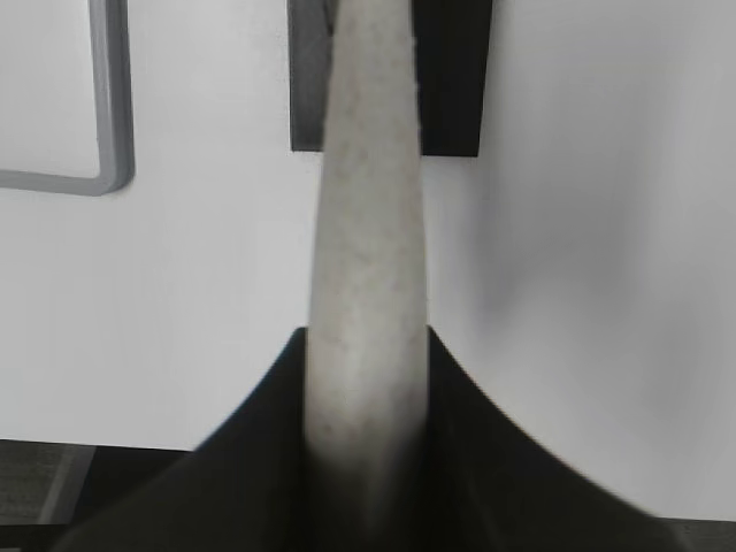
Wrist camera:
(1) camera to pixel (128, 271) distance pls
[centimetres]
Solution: 26.5 cm
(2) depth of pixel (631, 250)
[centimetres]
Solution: 25.3 cm
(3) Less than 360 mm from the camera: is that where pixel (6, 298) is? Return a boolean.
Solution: true
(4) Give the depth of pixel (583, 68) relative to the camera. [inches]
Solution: 8.9 in
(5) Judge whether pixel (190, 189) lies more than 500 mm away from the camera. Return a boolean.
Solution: false
